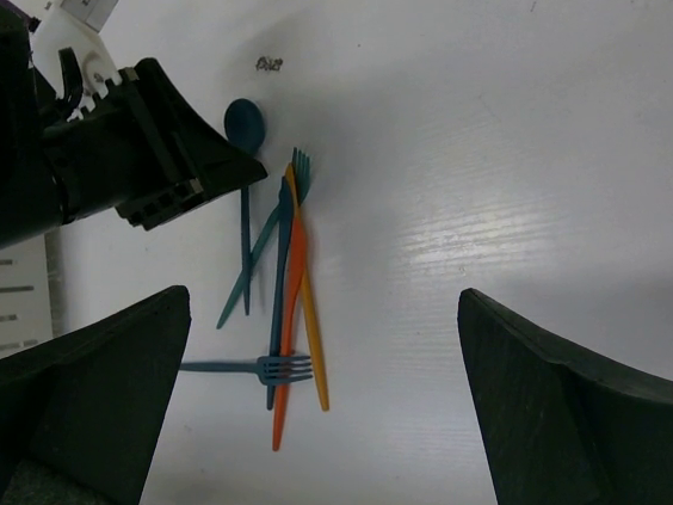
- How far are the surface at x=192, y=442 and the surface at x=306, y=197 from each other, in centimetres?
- 26.0 cm
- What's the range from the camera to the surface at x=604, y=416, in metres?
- 0.067 m
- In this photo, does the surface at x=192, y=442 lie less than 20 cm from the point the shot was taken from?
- no
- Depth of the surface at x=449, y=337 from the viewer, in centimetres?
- 30.1 cm
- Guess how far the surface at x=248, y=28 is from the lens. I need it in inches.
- 15.5 in
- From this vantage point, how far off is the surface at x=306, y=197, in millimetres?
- 362 mm
